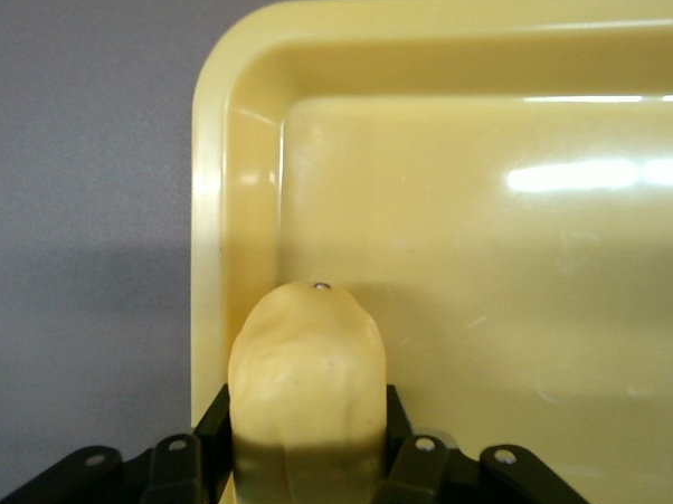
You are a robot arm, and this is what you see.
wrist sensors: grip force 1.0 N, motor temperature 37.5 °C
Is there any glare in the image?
yes, bright reflections on the tray
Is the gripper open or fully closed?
partly open, around an object
How far apart, point to point, are the potato near (303, 384) and point (286, 304)? Reply in plain English.
About 0.028m, straight-line.
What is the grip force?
1.0 N
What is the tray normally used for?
holding or carrying things
The potato near (303, 384) is how far from the camera? Reply in plain English.
About 0.121m from the camera.
